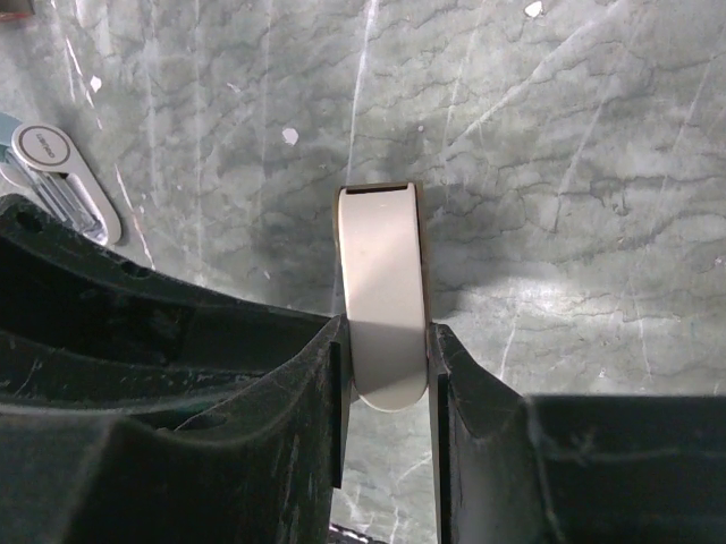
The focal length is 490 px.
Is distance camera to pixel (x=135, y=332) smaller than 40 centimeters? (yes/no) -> yes
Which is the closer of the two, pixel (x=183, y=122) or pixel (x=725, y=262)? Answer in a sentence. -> Measured from the camera, the closer of pixel (x=183, y=122) and pixel (x=725, y=262) is pixel (x=725, y=262).
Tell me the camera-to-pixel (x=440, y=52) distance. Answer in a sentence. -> Pixel (x=440, y=52) has a depth from the camera of 14.5 centimeters.
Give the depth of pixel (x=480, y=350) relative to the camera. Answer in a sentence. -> From the lens, pixel (x=480, y=350) is about 18.4 centimeters away.
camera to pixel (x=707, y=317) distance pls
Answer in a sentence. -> Pixel (x=707, y=317) sits 13.4 centimeters from the camera.
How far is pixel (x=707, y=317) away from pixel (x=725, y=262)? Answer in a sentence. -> Measured point to point, pixel (x=707, y=317) and pixel (x=725, y=262) are 1.8 centimeters apart.
